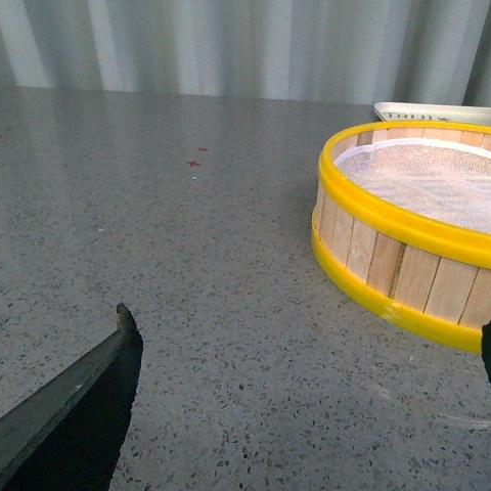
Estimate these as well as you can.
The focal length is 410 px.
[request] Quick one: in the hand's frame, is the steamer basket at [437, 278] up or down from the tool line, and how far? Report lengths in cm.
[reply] Down: 4.4 centimeters
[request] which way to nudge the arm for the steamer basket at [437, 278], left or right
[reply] Right
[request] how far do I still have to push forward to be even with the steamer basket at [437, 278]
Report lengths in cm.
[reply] Around 9.2 centimeters
